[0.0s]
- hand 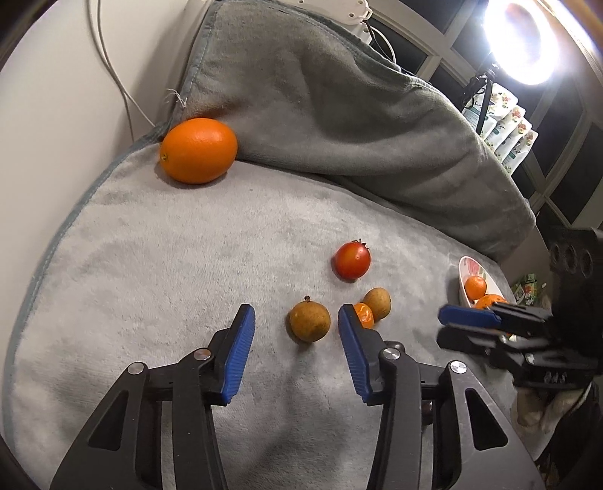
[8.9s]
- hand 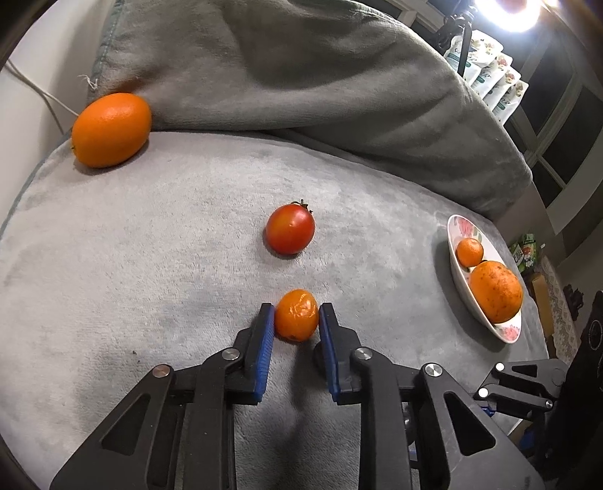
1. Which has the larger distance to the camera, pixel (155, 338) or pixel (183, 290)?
pixel (183, 290)
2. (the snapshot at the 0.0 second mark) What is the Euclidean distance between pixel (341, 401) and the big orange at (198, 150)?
8.5 inches
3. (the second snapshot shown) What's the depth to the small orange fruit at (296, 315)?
4.5 inches
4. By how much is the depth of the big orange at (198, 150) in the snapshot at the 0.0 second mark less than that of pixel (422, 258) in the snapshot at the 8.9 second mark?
1.7 inches
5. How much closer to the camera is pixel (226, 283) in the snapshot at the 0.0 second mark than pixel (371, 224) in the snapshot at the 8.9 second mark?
2.4 inches
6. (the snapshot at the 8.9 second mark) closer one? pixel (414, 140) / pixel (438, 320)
pixel (438, 320)
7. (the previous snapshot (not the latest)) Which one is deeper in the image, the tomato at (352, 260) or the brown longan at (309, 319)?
the tomato
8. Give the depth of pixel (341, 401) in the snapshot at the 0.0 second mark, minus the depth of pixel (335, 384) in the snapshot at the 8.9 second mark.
2.1 inches
